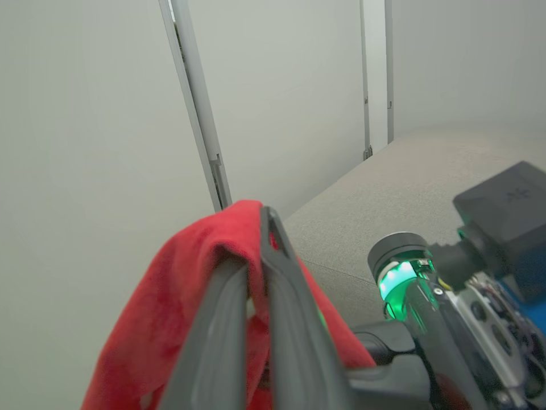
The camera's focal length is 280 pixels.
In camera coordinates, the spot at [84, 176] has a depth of 53.8 cm.
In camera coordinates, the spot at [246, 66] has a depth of 82.4 cm.
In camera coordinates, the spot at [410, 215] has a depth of 57.2 cm.
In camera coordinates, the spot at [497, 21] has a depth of 98.0 cm.
